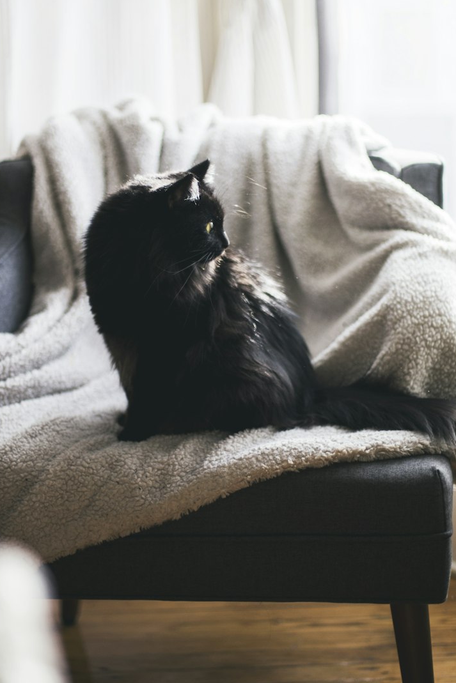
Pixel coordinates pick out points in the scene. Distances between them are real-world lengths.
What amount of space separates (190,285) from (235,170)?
55 cm

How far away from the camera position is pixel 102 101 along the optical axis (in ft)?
7.26

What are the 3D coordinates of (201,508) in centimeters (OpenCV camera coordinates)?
(-4, 25, 119)

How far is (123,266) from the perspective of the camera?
4.17ft

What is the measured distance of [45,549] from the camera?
3.95 feet

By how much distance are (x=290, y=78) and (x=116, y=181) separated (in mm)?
729

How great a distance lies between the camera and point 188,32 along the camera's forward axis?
2.34 meters

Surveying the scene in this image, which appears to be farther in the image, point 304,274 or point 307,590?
point 304,274

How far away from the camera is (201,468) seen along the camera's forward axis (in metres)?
1.19

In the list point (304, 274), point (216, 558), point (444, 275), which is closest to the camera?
point (216, 558)

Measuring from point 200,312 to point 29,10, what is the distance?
1.15 m

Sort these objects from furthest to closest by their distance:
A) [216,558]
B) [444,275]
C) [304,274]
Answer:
[304,274] → [444,275] → [216,558]

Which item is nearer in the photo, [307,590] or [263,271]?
[307,590]

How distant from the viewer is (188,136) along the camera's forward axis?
180 cm

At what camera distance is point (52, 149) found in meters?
1.76

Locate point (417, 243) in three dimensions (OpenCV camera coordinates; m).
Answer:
(0.36, -0.18, 1.48)

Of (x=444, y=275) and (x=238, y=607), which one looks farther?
(x=238, y=607)

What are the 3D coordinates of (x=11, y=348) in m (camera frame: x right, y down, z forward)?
(-0.41, 0.01, 1.50)

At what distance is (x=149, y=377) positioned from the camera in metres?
1.29

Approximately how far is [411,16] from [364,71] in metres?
0.20

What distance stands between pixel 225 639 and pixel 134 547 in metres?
0.64

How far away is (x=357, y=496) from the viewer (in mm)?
1166

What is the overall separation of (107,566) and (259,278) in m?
0.55
